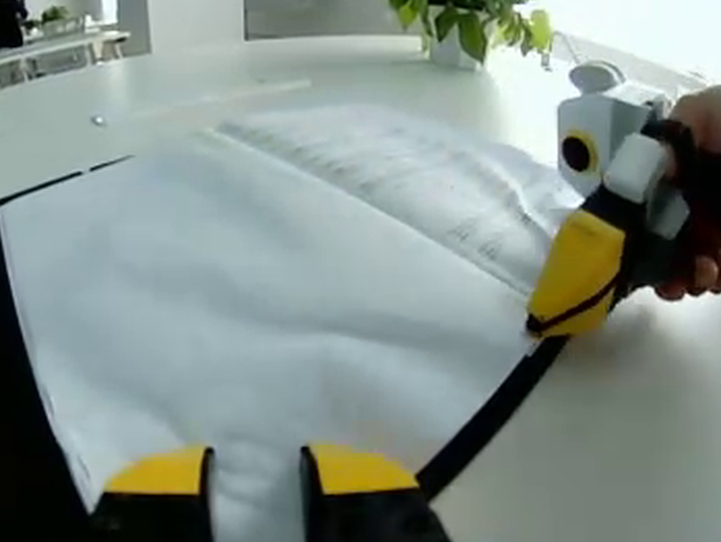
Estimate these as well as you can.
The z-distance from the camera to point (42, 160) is 30.1cm.
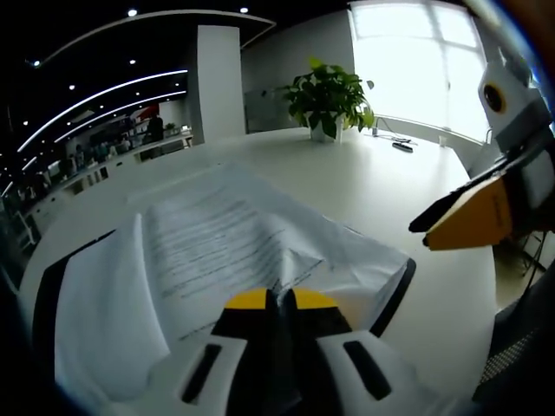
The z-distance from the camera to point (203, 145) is 87.7cm.
